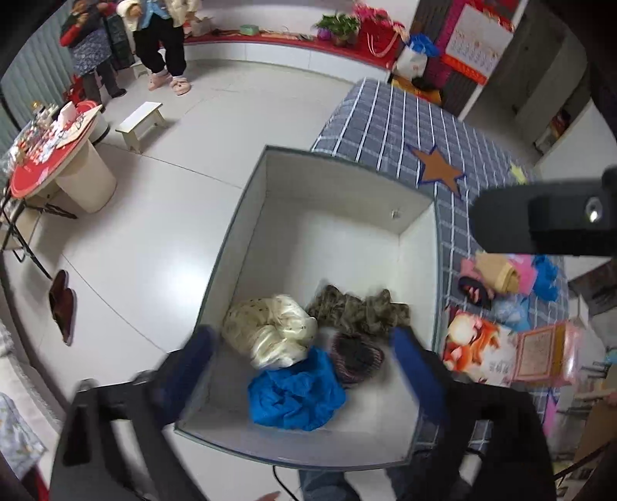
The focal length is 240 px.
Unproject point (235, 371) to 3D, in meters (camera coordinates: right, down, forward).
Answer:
(-0.075, 0.122, 0.239)

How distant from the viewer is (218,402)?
0.222 meters

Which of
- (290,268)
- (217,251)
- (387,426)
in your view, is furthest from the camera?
(217,251)

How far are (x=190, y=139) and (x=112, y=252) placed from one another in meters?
0.734

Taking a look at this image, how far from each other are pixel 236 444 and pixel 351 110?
22.02 inches

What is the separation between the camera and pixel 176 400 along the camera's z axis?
67 mm

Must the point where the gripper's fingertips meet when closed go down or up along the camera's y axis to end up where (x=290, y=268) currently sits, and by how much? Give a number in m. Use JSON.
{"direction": "up", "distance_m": 0.028}

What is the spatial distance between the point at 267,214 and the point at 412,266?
0.196 metres

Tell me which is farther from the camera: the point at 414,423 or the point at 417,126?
the point at 417,126

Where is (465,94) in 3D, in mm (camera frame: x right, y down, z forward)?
(1242, -1288, 1132)

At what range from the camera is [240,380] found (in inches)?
9.31

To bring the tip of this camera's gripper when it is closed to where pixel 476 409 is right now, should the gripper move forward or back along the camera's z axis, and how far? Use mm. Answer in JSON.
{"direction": "back", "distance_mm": 78}

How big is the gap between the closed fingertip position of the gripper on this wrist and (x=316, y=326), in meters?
0.095

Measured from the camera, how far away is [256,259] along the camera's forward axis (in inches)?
11.22

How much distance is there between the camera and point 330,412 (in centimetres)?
20.8

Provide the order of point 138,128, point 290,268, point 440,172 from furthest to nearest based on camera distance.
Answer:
point 138,128, point 440,172, point 290,268

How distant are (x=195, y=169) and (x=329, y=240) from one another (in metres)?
0.996

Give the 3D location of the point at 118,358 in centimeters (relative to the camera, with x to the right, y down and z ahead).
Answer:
(-74.4, 38.9, 68.3)

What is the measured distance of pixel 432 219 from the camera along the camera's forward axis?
23.7 centimetres

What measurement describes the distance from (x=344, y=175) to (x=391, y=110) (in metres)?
0.353

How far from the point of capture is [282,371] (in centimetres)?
21.0

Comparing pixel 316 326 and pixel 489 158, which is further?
pixel 489 158

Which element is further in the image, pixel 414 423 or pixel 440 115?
pixel 440 115

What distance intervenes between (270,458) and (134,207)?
118.7cm

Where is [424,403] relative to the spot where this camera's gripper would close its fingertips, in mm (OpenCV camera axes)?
(48, 21, -58)

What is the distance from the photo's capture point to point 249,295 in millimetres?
269

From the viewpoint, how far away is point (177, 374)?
0.073m
